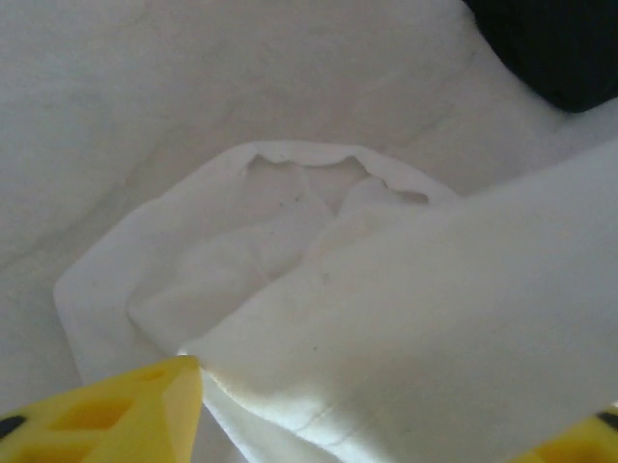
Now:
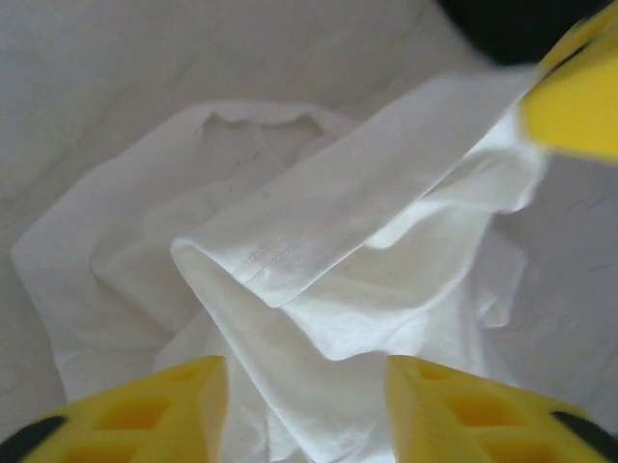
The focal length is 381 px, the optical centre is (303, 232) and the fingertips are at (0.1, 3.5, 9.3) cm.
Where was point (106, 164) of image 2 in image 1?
[151, 202]
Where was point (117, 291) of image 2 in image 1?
[149, 335]
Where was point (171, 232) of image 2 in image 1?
[208, 275]
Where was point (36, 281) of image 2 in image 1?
[73, 320]
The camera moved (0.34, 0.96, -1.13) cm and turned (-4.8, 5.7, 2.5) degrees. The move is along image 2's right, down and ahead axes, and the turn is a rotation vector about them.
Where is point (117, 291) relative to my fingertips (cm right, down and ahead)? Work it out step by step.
Same point in image 1: (149, 335)
Lens distortion: small
Corrected for the turn = (149, 335) rotated by (4.8, -5.7, -2.5) degrees = (111, 313)
Parallax in y = 313 - 291 = 22 px
Pixels from centre = 313 - 232 = 81 px
Depth = (focal length * move down - pixels from centre * move ahead) / parallax = (381 * 0.96 - 81 * (-1.13)) / 22 = (365.76 - (-91.53)) / 22 = 457.29 / 22 = 20.8 cm
Right of the camera: about -10.3 cm
Down from the camera: about 3.3 cm
Offset = (right, down, depth) - fingertips = (-10.3, 3.3, 20.8) - (0.1, 3.5, 9.3) = (-10.4, -0.2, 11.5) cm
If I closed now, would that point be between the fingertips? no
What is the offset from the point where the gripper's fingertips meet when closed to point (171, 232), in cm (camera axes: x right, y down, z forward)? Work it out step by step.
Same point in image 1: (208, 275)
Lens distortion: small
Corrected for the turn = (208, 275) rotated by (4.8, -5.7, -2.5) degrees = (169, 249)
Parallax in y = 249 - 232 = 17 px
Pixels from centre = 249 - 232 = 17 px
Depth = (focal length * move down - pixels from centre * move ahead) / parallax = (381 * 0.96 - 17 * (-1.13)) / 17 = (365.76 - (-19.21)) / 17 = 384.97 / 17 = 22.6 cm
Right of the camera = (x - centre x) * depth / focal length = (171 - 303) * 22.6 / 381 = -7.8 cm
Down from the camera = (y - centre y) * depth / focal length = (232 - 232) * 22.6 / 381 = 0.0 cm
Offset = (right, down, depth) - fingertips = (-7.8, 0.0, 22.6) - (0.1, 3.5, 9.3) = (-7.9, -3.5, 13.3) cm
If I closed now, would that point be between the fingertips? no
